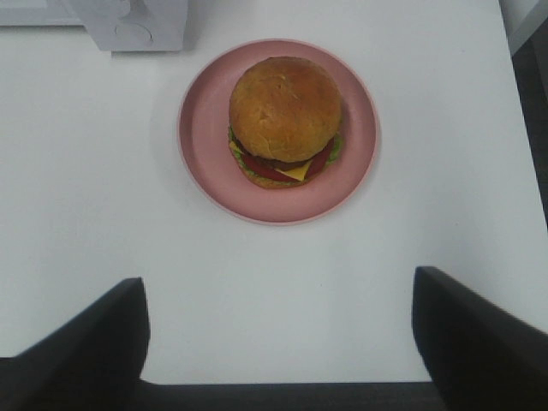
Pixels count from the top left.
the pink plate @ column 205, row 163 distance along gripper axis ... 33.1 centimetres
required lateral move for the pink plate @ column 205, row 163 ... Left
